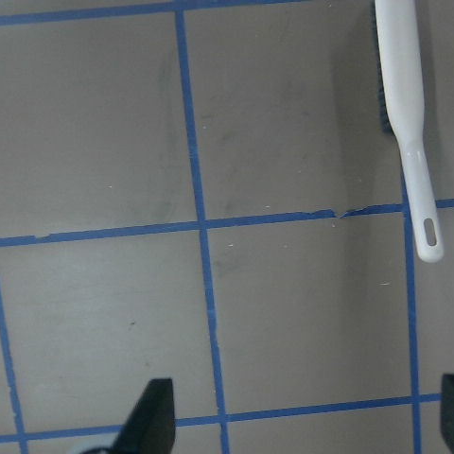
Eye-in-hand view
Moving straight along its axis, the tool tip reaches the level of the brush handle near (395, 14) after 0.295 m.
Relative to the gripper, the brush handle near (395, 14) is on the right.
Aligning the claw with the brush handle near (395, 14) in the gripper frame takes 0.109 m right and 0.243 m up.
